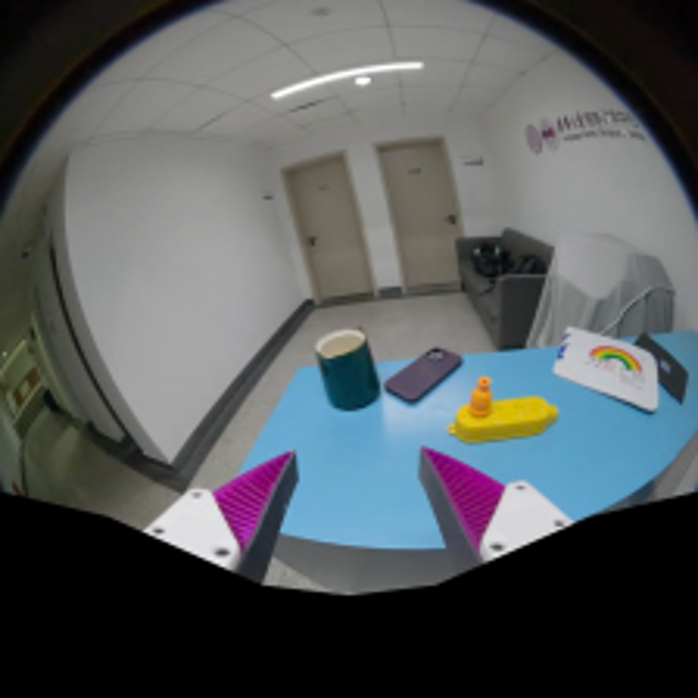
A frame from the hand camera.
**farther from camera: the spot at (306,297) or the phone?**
the spot at (306,297)

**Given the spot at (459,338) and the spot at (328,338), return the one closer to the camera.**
the spot at (328,338)

